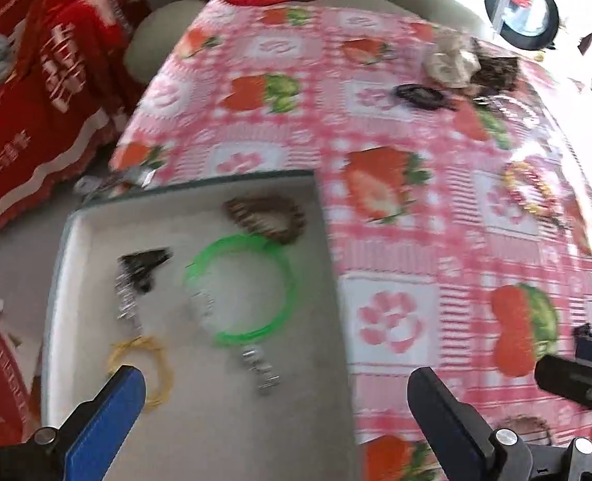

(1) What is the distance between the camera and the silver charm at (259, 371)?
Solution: 19.3 centimetres
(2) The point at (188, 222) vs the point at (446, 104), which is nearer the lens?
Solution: the point at (188, 222)
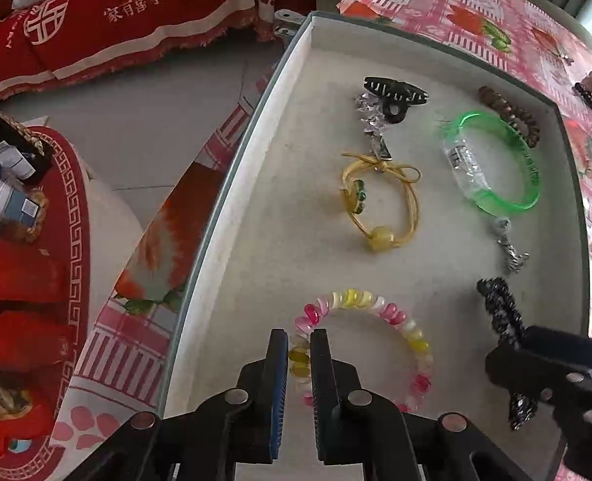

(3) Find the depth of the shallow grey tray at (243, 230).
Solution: 15.7 centimetres
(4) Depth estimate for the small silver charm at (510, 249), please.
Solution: 15.2 centimetres
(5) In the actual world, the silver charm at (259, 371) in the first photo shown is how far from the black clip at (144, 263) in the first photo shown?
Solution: 11.6 centimetres
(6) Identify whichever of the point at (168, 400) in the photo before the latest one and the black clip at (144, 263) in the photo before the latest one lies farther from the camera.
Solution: the black clip at (144, 263) in the photo before the latest one
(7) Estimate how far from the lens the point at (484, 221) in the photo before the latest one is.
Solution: 25.3 centimetres
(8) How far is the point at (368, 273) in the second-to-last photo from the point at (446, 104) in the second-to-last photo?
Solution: 24.9 centimetres
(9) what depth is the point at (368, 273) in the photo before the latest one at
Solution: 23.1 centimetres
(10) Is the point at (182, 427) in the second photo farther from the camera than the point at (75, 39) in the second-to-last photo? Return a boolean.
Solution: false
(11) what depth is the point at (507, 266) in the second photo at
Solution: 15.0 centimetres
